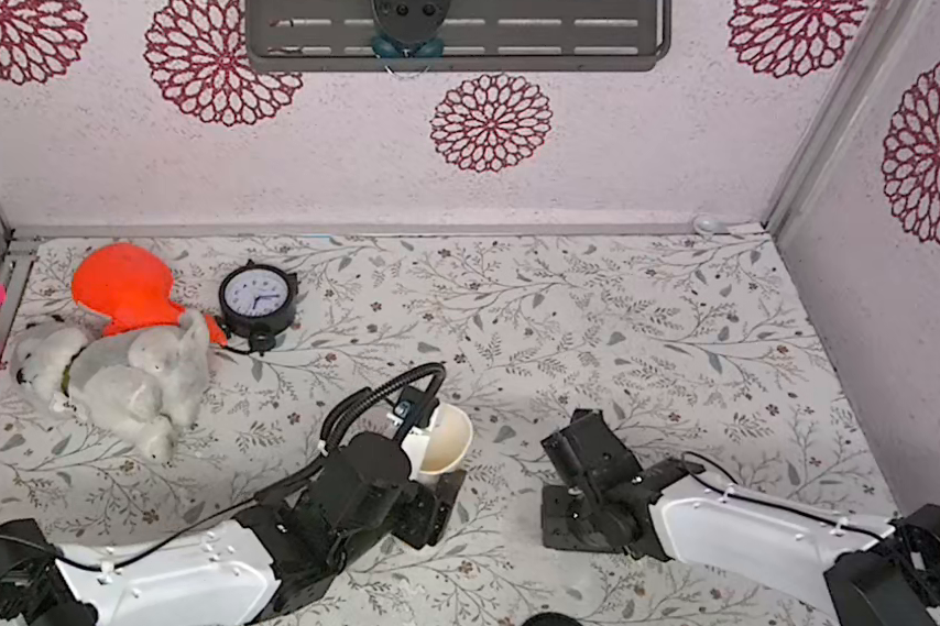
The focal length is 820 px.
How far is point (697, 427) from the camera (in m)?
1.026
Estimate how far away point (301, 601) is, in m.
0.644
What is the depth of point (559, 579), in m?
0.901
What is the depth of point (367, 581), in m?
0.899
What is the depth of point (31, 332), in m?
1.017
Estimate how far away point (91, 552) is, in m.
0.508
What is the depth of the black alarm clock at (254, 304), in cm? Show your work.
Edges: (218, 289), (291, 319)
Real size: about 11.2 cm
Apparent size = sqrt((291 - 218)^2 + (319 - 289)^2) = 79 px
Depth = focal length * real size / apparent size = 820 * 11.2 / 79 = 116.3 cm
